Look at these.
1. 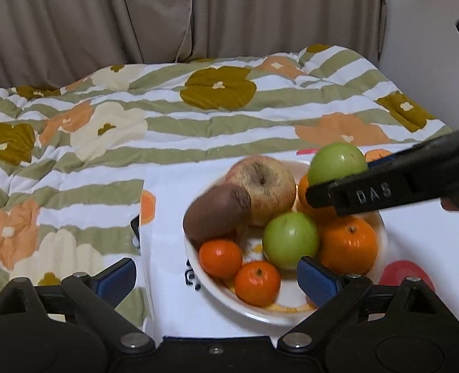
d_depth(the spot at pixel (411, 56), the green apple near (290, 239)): 800mm.
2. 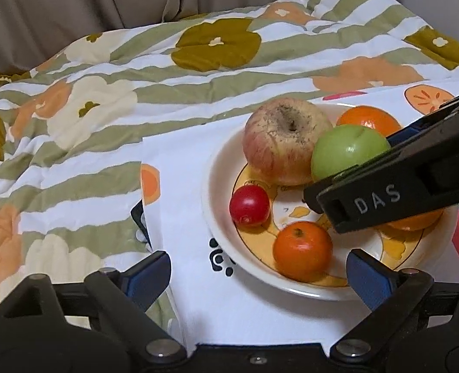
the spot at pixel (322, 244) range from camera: 198mm.
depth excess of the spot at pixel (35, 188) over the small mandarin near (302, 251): 435mm.
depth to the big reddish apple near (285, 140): 225mm.
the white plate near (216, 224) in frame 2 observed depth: 218mm.
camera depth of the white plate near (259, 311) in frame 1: 201mm.
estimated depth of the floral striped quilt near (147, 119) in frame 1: 784mm.
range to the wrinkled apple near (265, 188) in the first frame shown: 251mm.
